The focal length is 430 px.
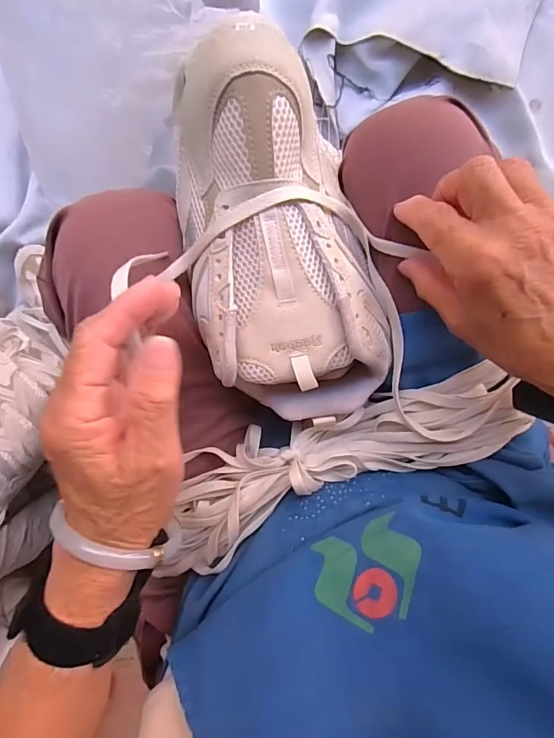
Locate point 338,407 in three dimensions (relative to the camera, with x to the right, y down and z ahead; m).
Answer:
(0.042, 0.026, 0.294)

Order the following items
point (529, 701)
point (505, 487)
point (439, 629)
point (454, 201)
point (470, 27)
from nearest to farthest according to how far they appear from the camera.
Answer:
point (529, 701) < point (439, 629) < point (454, 201) < point (505, 487) < point (470, 27)

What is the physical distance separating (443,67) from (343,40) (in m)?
0.16

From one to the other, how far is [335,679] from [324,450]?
145 mm

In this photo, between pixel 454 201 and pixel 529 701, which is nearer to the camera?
pixel 529 701

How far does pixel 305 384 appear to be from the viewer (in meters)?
0.26

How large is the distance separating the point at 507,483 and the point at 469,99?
65.6 centimetres

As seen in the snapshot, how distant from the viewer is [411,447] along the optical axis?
32.3cm

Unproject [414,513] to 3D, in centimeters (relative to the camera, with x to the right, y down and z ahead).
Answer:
(8.4, 8.8, 26.1)

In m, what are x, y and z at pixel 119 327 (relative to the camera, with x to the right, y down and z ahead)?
(-0.071, -0.019, 0.197)

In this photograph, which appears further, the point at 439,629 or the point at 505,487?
the point at 505,487

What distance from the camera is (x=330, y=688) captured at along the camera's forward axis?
20.8cm

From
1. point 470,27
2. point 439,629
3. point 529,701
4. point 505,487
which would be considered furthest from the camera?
point 470,27

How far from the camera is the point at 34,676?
20.7 cm

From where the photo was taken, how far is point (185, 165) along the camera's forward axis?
0.878 feet

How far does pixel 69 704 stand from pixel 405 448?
0.824 ft

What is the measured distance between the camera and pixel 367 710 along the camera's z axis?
19.3 centimetres

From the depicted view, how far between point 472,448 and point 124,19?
0.44 m

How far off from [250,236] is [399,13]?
607 millimetres

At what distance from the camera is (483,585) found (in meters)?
0.21

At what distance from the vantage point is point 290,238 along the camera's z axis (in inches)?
9.76

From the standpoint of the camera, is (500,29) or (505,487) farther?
(500,29)

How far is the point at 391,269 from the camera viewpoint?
29.1cm
